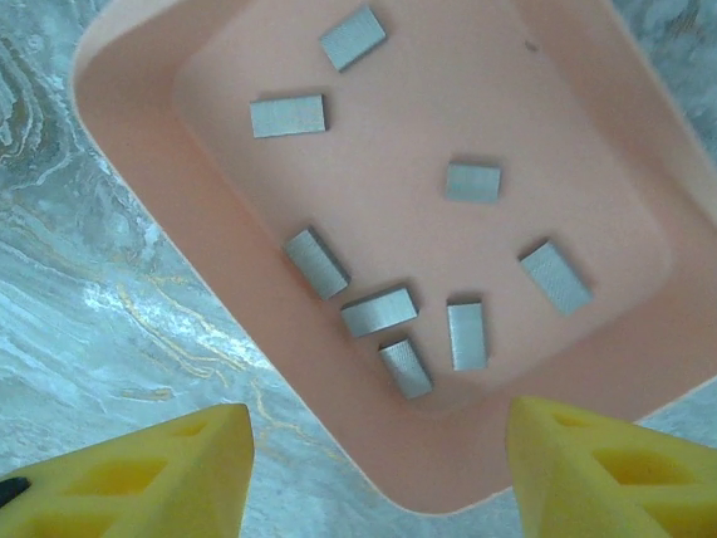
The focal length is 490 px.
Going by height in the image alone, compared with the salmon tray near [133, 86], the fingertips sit lower.
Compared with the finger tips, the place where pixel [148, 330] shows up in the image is higher.
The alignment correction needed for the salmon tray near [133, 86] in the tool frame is 7.7 cm to the left and 4.9 cm up.
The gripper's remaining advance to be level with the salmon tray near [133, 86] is 9.3 cm.
